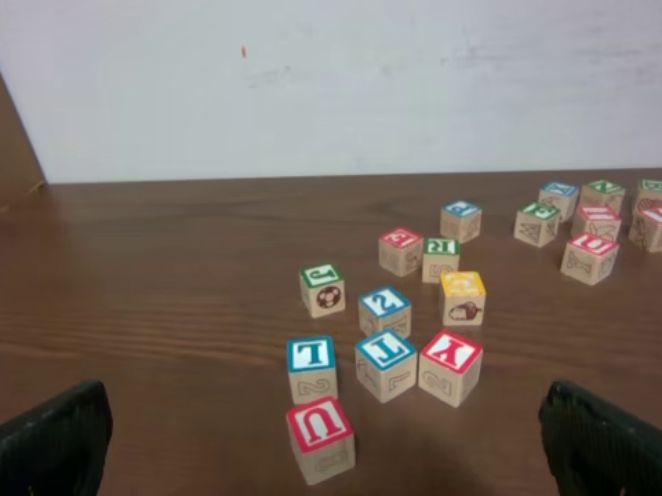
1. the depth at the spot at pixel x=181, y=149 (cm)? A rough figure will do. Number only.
64
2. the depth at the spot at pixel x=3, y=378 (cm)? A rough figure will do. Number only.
33
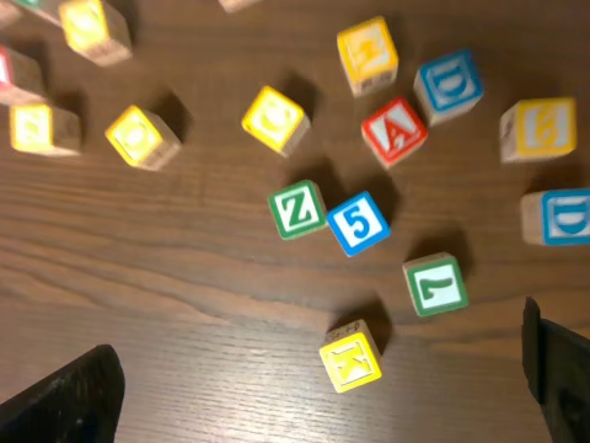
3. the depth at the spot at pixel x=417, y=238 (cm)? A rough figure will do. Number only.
27
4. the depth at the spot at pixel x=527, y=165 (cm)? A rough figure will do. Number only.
25
